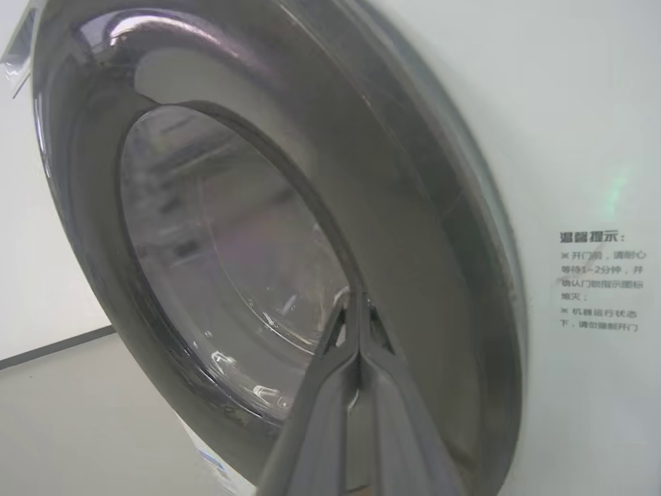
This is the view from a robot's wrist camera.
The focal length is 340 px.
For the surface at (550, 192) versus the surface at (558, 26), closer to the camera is the surface at (558, 26).
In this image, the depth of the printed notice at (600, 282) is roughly 0.138 m.
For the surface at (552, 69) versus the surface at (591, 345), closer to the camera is the surface at (552, 69).
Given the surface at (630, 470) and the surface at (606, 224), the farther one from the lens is the surface at (630, 470).
